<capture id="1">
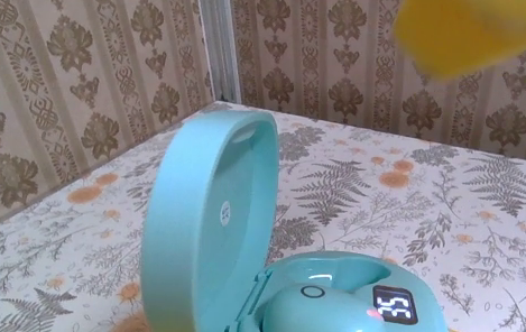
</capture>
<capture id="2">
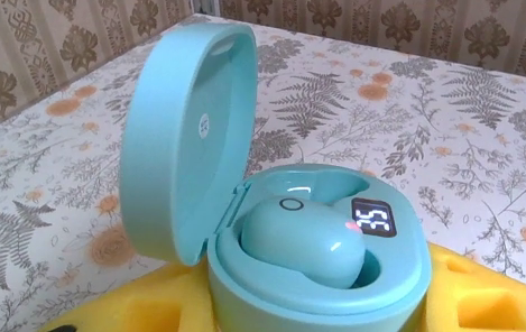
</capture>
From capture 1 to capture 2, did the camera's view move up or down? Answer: down
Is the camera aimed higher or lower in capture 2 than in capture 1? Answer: lower
